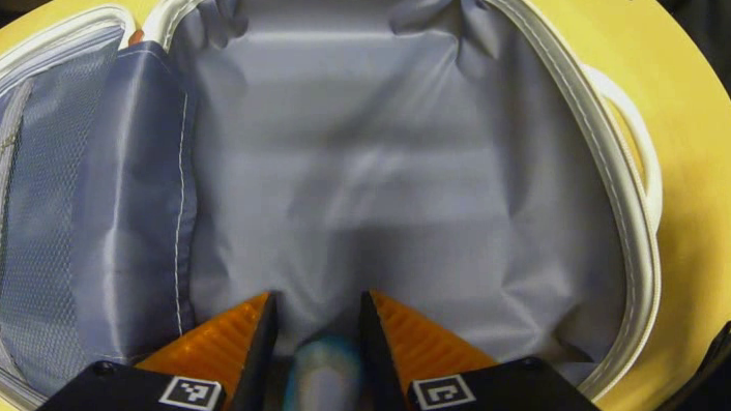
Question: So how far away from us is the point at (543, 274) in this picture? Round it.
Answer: Close to 15 cm.

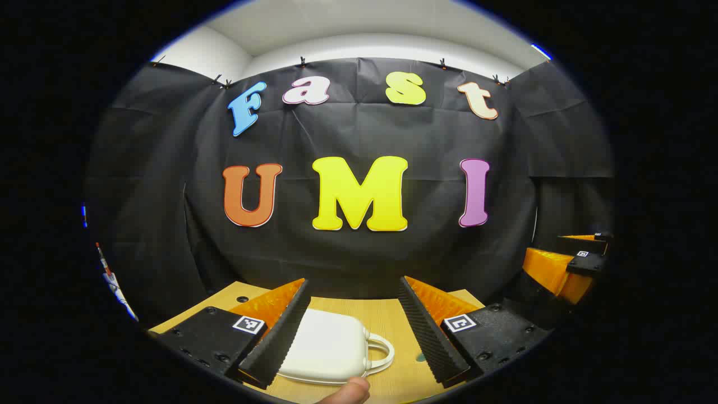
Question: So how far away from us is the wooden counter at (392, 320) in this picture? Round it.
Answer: Close to 41 cm.

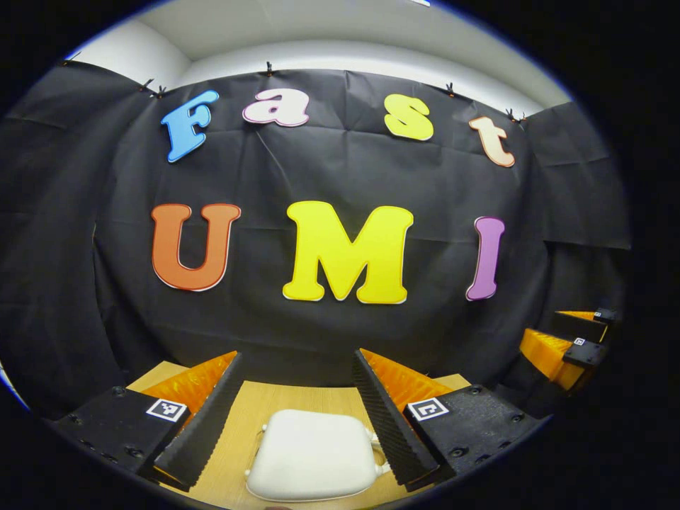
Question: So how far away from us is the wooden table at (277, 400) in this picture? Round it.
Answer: Close to 47 cm.

